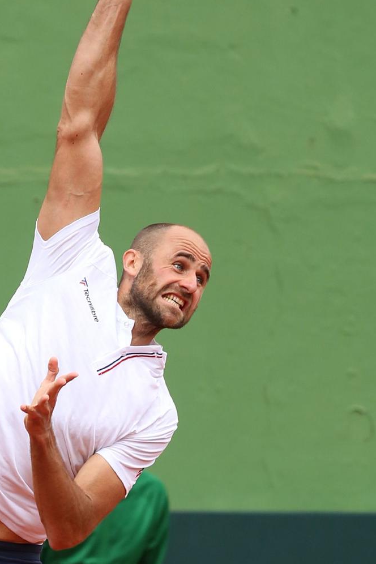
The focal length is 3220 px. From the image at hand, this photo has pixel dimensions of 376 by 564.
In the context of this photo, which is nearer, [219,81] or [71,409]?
[71,409]

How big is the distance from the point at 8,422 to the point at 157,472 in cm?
390

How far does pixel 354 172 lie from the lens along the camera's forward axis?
1272 cm

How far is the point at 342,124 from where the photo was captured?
41.8 feet

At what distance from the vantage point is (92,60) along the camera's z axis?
8.51m

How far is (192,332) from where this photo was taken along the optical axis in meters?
12.4

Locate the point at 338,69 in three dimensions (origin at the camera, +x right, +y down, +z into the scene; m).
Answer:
(0.60, -0.84, 12.76)

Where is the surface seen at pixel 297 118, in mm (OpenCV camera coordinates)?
(428, -642, 12655)

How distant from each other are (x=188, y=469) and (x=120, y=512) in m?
0.97

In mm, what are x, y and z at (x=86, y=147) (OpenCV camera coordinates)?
(-268, -355, 8492)

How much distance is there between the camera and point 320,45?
12.7 metres

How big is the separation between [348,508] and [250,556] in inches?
19.6

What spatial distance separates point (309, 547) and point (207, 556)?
0.44m

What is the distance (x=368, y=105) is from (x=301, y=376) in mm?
1122

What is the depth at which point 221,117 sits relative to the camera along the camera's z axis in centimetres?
1251

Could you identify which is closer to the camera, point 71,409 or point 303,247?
point 71,409

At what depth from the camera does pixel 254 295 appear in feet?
41.1

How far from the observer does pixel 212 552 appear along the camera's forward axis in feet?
40.5

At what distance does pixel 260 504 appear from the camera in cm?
1251

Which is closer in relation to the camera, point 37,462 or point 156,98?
point 37,462

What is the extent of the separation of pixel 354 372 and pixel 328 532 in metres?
0.64
